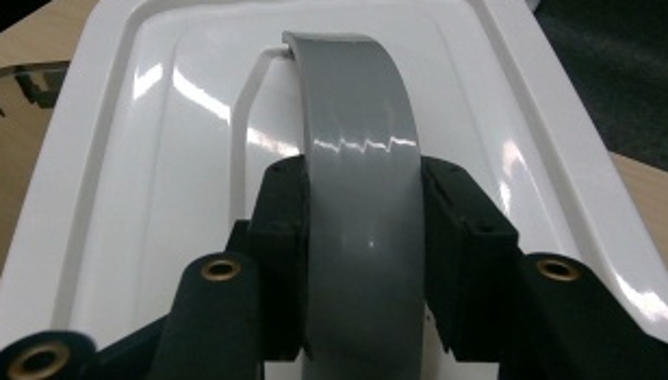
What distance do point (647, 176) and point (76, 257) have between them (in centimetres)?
43.1

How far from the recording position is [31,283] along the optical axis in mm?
114

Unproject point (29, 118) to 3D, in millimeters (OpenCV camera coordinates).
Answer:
(-197, -46, 294)

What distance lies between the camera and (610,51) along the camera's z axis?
4.828 ft

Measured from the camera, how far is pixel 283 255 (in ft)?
0.240

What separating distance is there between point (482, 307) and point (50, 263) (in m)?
0.103

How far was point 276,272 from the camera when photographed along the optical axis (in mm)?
74

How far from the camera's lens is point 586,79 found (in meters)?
1.394

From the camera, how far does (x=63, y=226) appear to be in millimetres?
123

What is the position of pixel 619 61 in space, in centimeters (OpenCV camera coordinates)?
(87.6, -39.4, 144.6)

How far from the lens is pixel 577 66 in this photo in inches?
56.18

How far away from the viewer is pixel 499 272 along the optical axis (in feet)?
0.240

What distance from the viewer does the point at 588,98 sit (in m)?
1.347

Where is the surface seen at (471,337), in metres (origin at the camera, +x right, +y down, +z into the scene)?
(0.022, 0.023, 0.076)
